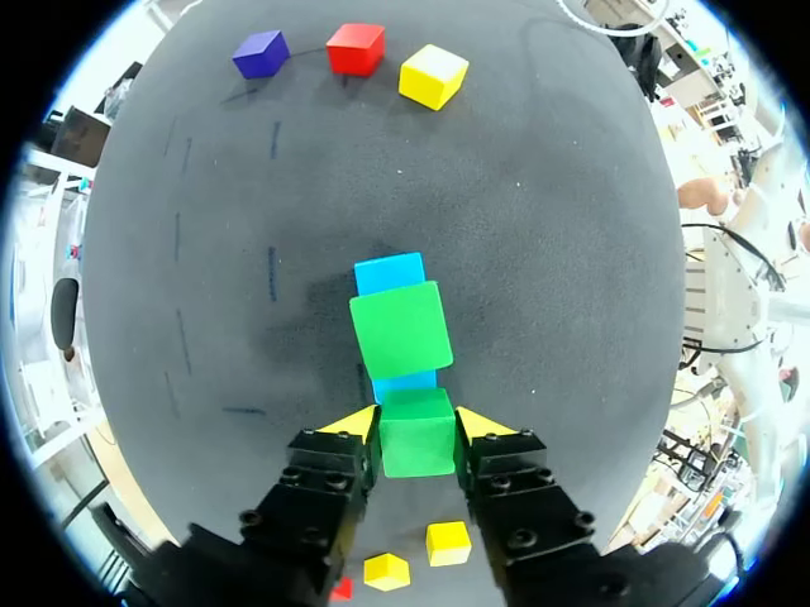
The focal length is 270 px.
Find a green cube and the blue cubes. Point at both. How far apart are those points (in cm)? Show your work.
Green cube: at (418, 443), depth ≈ 9.8 cm
Blue cubes: at (390, 273), depth ≈ 11.6 cm
Offset in the image plane ≈ 7.1 cm
Depth offset = 11.6 - 9.8 = 1.8 cm
Straight-line distance = √(offset in the image plane² + depth offset²) = √(7.1² + 1.8²) = 7.3 cm
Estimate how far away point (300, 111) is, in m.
0.129
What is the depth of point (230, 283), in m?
0.135
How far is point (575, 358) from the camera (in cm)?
16.4
